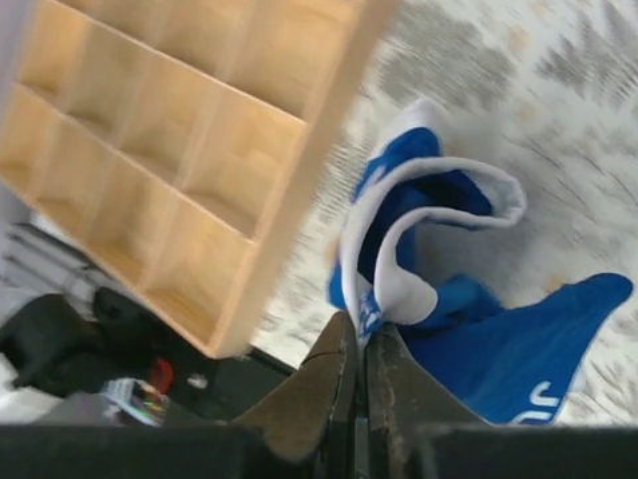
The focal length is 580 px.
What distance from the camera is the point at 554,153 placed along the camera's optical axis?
1.358ft

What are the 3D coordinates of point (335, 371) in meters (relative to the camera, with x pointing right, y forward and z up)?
(0.003, 0.101, -0.023)

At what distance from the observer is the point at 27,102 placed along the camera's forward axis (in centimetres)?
72.0

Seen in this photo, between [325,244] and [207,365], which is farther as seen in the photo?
[207,365]

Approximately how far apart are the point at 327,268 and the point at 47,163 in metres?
0.378

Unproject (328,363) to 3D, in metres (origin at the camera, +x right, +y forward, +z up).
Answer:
(0.002, 0.105, -0.022)

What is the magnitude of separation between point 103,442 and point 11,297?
873 millimetres

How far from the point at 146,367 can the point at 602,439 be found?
2.030ft

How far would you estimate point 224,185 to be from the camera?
0.591 metres

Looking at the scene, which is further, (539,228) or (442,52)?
(442,52)

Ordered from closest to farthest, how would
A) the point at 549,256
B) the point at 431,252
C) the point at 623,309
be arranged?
the point at 623,309 → the point at 549,256 → the point at 431,252

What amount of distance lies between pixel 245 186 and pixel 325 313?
0.496 ft

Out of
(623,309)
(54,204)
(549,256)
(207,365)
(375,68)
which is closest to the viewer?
(623,309)

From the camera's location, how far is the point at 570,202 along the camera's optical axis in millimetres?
406

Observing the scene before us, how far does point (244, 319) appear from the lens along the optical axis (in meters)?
0.542

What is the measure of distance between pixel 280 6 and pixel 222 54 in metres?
0.083

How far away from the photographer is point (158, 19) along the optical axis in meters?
0.621

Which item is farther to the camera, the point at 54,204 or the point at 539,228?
the point at 54,204

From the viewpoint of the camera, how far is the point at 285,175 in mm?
497

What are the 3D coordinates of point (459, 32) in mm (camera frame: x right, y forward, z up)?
(114, 461, 167)

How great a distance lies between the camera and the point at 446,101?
464 mm

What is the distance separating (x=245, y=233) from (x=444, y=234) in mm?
180

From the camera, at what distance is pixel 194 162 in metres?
0.563
